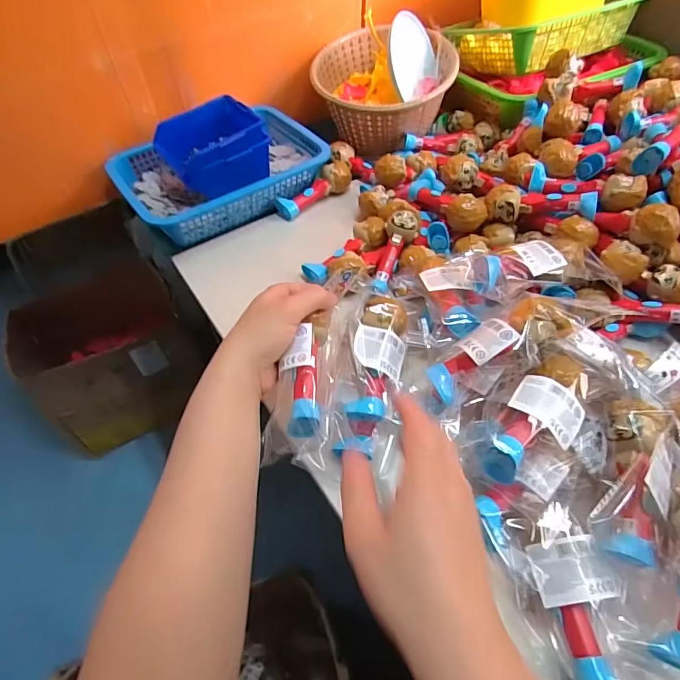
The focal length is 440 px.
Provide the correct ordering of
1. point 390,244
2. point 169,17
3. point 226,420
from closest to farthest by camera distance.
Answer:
point 226,420 < point 390,244 < point 169,17

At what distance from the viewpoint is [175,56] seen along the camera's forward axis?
63.8 centimetres

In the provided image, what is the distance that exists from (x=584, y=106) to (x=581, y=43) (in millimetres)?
126

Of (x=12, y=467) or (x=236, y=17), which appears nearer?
(x=236, y=17)

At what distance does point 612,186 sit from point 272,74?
0.546m

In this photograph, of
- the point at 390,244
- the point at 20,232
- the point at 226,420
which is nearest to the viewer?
the point at 226,420

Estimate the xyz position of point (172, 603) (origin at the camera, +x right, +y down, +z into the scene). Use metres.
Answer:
(-0.097, 0.153, 0.255)

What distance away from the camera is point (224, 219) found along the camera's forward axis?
0.624m

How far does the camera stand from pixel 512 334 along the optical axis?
34.5cm

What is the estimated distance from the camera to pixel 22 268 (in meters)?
1.286

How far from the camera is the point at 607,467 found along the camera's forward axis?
1.150 ft

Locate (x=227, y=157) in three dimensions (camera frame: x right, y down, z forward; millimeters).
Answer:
(-151, -245, 588)

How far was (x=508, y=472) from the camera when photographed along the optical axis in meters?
0.318

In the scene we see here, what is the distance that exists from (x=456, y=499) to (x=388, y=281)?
339 millimetres

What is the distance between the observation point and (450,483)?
9.63 inches

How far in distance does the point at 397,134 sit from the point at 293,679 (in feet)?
3.420

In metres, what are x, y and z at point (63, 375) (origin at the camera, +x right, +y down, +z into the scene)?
(-0.629, 0.082, 0.997)

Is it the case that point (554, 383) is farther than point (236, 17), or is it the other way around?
point (236, 17)

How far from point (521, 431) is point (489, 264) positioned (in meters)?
0.169

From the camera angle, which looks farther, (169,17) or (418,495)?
(169,17)

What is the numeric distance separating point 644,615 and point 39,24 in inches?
33.43

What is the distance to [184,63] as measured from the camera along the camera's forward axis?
25.59 inches

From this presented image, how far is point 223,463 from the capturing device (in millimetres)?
307
